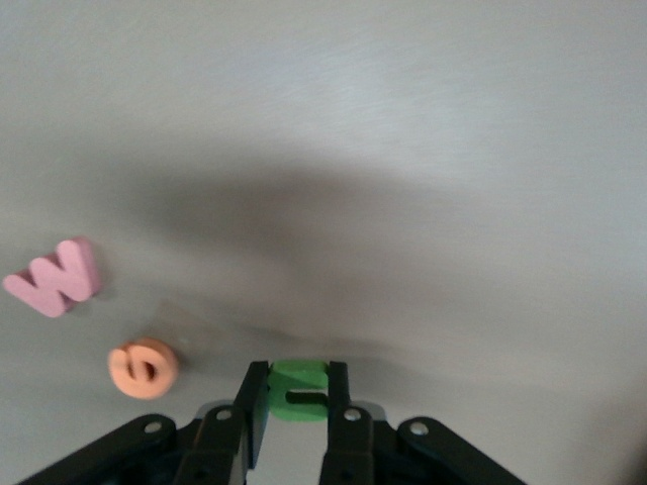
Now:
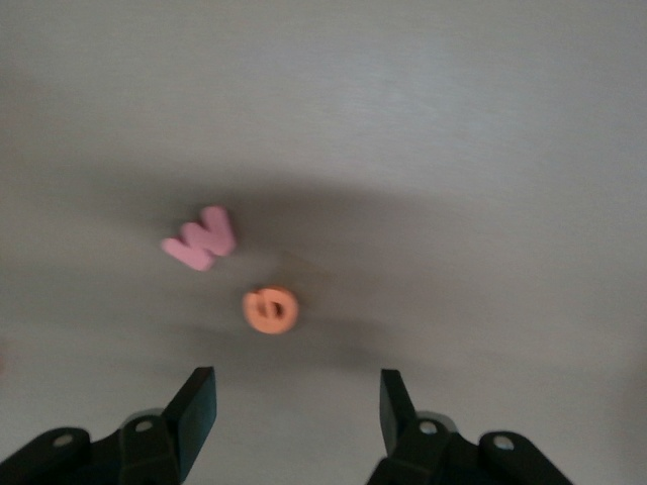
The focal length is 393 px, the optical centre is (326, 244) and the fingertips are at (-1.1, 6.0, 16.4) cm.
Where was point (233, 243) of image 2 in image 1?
[96, 286]
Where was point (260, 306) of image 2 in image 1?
[128, 365]
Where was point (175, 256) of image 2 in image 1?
[20, 297]
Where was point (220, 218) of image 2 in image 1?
[80, 256]
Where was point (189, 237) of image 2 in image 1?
[38, 277]
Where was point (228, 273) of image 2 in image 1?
[92, 321]
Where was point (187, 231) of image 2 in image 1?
[36, 269]
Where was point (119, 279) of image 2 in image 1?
out of view
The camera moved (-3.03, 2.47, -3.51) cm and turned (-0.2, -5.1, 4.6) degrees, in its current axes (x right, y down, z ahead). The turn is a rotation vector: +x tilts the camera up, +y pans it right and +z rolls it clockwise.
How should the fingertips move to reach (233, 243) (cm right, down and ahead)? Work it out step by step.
In image 1: (96, 286)
Lens distortion: small
With the camera's turn undone = (96, 286) rotated by (0.2, 5.1, -4.6) degrees = (145, 299)
Disparity in x = 145 - 233 = -88 px
Pixels from centre = 145 - 326 = -181 px
Depth = (focal length * move right - pixels from centre * move ahead) / disparity = (393 * (-3.03) - (-181) * (-3.51)) / (-88) = (-1190.79 - 635.31) / (-88) = -1826.1 / (-88) = 20.8 cm
Right of the camera = (x - centre x) * depth / focal length = (233 - 326) * 20.8 / 393 = -4.9 cm
Down from the camera = (y - centre y) * depth / focal length = (243 - 244) * 20.8 / 393 = -0.1 cm
From the fingertips = (right, down, depth) - fingertips = (-4.9, -0.1, 20.8) - (-1.1, 6.0, 16.4) = (-3.8, -6.1, 4.4) cm
Between the fingers? no
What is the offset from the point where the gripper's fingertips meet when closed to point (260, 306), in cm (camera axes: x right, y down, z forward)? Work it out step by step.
In image 1: (128, 365)
Lens distortion: small
With the camera's turn undone = (128, 365) rotated by (0.2, 5.1, -4.6) degrees = (180, 372)
Disparity in x = 180 - 260 = -80 px
Pixels from centre = 180 - 326 = -146 px
Depth = (focal length * move right - pixels from centre * move ahead) / disparity = (393 * (-3.03) - (-146) * (-3.51)) / (-80) = (-1190.79 - 512.46) / (-80) = -1703.25 / (-80) = 21.3 cm
Right of the camera = (x - centre x) * depth / focal length = (260 - 326) * 21.3 / 393 = -3.6 cm
Down from the camera = (y - centre y) * depth / focal length = (306 - 244) * 21.3 / 393 = 3.4 cm
From the fingertips = (right, down, depth) - fingertips = (-3.6, 3.4, 21.3) - (-1.1, 6.0, 16.4) = (-2.5, -2.6, 4.9) cm
Between the fingers? no
